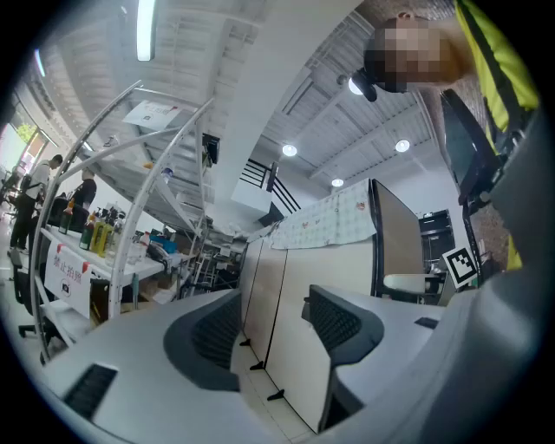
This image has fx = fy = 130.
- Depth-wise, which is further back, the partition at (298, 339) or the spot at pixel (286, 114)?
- The spot at pixel (286, 114) sits farther back.
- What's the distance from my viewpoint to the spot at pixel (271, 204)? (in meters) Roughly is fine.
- That's 3.77 meters.
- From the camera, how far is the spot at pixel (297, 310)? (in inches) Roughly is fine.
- 37 inches or so.
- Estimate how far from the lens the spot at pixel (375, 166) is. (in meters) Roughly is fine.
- I'd say 4.85 meters.
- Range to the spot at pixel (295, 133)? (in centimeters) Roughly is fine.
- Roughly 437 centimeters from the viewpoint.
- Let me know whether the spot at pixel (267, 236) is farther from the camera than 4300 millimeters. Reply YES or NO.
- NO
